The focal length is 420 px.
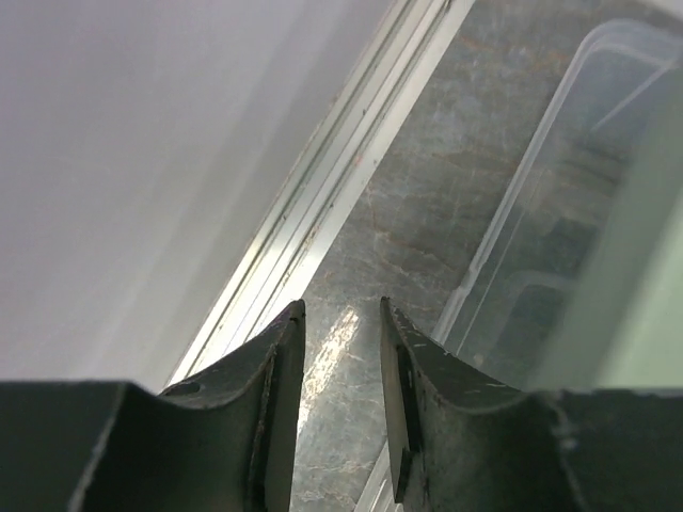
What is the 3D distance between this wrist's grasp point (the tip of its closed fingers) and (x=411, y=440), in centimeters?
7.2

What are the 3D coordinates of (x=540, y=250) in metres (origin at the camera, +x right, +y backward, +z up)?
(0.153, -0.332, 0.006)

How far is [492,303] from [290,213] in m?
0.182

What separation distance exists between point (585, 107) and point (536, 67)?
0.170 ft

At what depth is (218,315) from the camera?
0.357 m

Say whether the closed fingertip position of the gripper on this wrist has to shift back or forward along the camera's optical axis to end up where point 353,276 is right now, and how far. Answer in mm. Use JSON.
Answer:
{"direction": "forward", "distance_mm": 196}

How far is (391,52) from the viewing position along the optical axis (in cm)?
36.2

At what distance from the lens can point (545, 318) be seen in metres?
0.326

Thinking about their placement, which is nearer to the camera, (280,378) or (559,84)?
(280,378)

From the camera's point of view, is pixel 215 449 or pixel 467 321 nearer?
pixel 215 449

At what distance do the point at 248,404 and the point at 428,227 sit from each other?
28.9cm

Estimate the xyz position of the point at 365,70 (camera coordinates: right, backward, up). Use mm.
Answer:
(15, -363, 162)

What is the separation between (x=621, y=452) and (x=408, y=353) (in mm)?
68

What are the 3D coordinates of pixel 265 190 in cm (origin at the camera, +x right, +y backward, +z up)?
(-6.9, -35.1, 5.6)

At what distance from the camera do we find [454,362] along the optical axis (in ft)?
0.303

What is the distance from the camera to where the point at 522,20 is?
1.149ft

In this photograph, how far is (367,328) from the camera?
34.0 centimetres

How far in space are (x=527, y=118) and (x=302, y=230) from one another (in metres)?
0.208

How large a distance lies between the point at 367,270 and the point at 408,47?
0.197 metres

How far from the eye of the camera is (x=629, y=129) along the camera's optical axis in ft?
1.093

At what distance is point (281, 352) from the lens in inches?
3.92

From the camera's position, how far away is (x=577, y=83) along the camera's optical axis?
34.1 cm

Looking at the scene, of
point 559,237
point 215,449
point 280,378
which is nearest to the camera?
point 215,449

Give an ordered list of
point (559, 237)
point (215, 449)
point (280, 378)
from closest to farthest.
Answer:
1. point (215, 449)
2. point (280, 378)
3. point (559, 237)

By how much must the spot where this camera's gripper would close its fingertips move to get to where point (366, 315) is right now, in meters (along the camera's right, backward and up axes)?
(0.017, -0.191, -0.028)

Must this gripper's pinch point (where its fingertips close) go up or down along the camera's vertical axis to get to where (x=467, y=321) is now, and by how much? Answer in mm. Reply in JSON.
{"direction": "down", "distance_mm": 32}
